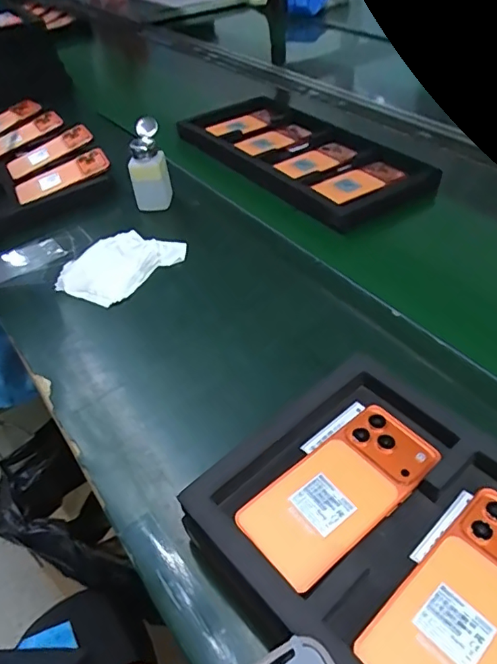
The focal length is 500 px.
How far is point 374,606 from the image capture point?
0.337 m

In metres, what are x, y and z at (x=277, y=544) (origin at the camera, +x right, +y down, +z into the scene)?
(0.021, 0.155, 0.364)

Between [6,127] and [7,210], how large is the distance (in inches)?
15.00

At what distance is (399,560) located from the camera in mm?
359

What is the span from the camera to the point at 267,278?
0.687 metres

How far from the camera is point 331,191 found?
81.7 cm

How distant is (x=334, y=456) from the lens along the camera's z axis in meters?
0.417

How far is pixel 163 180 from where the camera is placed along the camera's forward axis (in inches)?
31.32

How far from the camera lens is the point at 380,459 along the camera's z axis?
0.411 metres

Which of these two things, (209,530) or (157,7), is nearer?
(209,530)

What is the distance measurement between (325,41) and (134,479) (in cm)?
202.3

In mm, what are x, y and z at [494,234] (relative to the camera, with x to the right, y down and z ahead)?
(406, -161, 826)

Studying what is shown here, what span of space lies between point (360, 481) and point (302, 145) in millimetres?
740

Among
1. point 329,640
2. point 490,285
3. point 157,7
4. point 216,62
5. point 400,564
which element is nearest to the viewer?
point 329,640

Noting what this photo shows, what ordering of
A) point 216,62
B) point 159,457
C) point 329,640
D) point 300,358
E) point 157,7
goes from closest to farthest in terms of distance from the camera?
point 329,640 < point 159,457 < point 300,358 < point 216,62 < point 157,7

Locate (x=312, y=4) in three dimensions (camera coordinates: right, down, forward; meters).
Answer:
(0.237, -1.219, 1.863)

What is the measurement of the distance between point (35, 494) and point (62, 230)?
0.425m

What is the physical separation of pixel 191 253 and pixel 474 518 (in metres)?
0.515

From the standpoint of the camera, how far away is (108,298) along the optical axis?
67.2 cm

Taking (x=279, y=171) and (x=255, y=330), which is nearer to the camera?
(x=255, y=330)

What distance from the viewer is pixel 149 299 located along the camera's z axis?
67.3cm

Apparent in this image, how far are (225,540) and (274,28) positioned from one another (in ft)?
7.017

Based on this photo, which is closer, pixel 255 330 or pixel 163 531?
pixel 163 531
